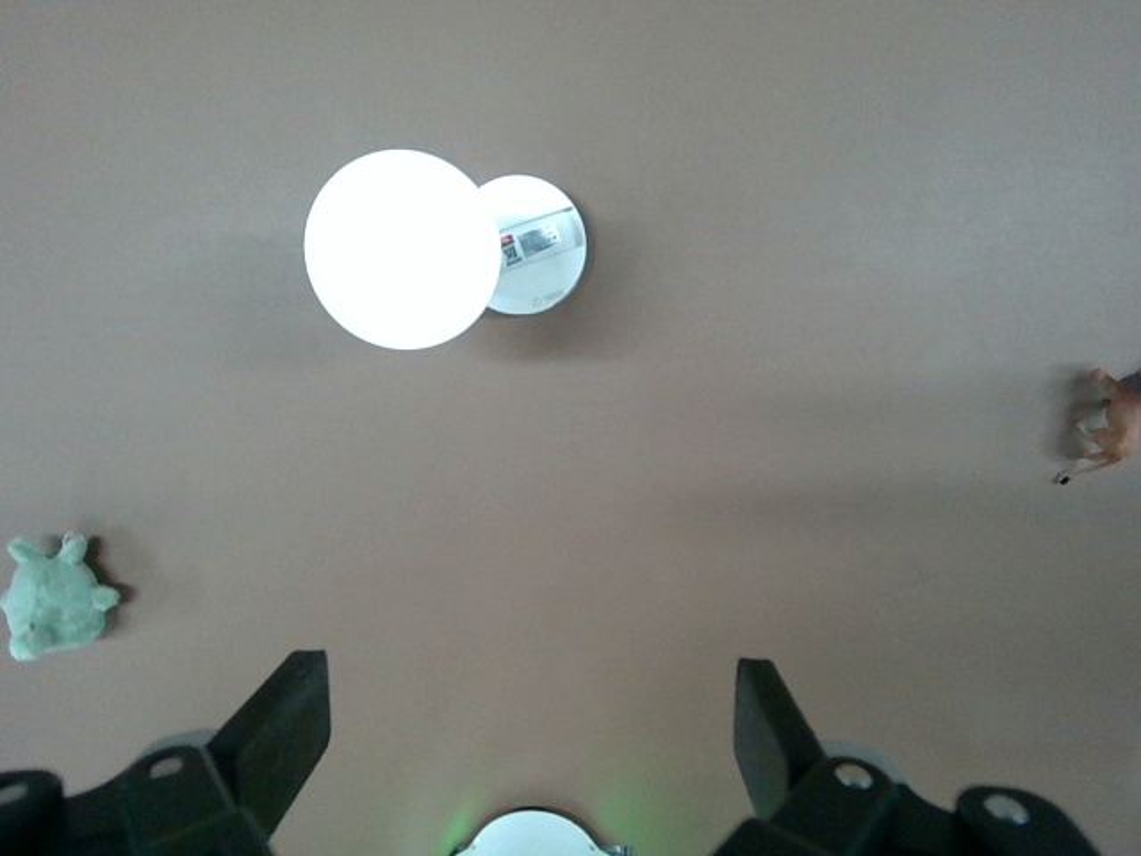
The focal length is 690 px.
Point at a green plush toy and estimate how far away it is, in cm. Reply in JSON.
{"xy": [49, 600], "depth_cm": 66.0}
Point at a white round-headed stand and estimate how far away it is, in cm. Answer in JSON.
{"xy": [402, 248], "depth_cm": 41.6}
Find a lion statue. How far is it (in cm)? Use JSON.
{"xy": [1108, 421], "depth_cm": 60.8}
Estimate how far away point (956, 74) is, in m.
0.594
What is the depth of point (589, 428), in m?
0.660
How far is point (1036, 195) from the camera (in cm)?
61.0
